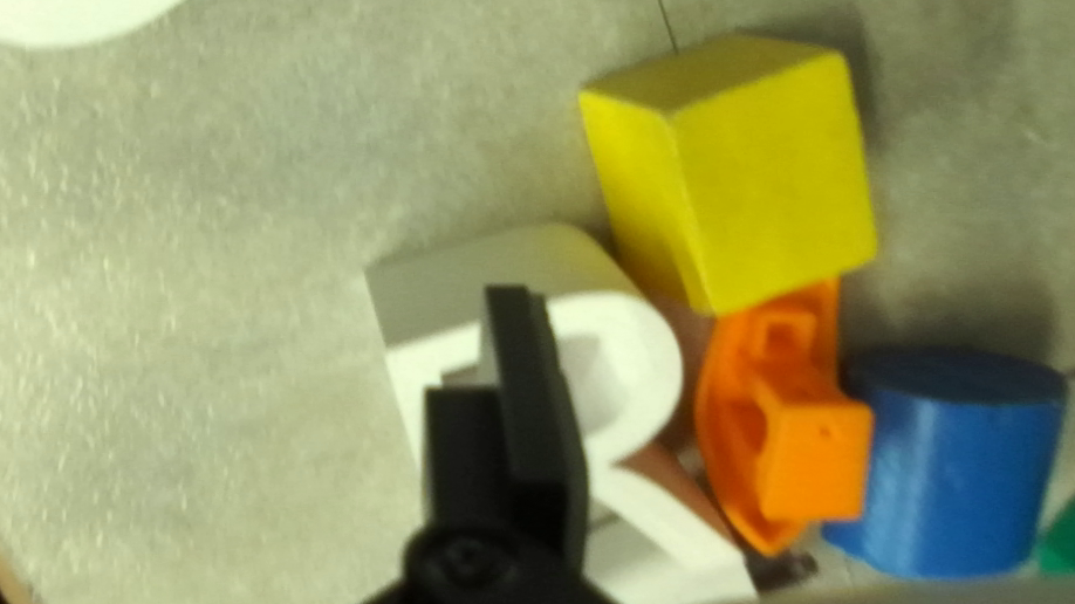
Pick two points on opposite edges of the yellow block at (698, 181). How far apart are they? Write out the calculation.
Actual size ≈ 4.7 cm
Endpoints: (608, 205), (860, 139)
Size in pixels = √((860 - 608)² + (205 - 139)²) = 260 px
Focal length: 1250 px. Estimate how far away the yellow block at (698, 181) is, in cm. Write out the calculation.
Distance = focal length · actual size / size in pixels = 1250 · 4.7 / 260 = 22.6 cm
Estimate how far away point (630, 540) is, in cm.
26.8
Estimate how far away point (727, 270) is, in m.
0.223
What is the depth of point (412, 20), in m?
0.236
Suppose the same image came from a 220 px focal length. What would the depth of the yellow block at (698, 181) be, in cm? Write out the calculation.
Distance = focal length · actual size / size in pixels = 220 · 4.7 / 260 = 4.0 cm
